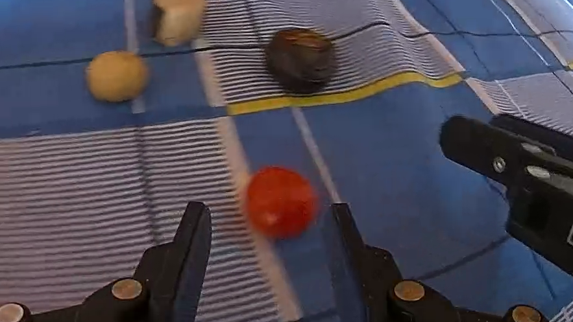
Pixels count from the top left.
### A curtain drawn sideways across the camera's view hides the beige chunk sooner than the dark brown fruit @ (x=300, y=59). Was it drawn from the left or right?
Left.

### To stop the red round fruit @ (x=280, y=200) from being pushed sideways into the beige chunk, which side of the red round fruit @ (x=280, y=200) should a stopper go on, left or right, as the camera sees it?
Left.

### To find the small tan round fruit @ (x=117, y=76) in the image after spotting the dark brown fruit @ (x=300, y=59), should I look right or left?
Left.

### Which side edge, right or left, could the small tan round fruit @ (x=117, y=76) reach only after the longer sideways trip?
Right.

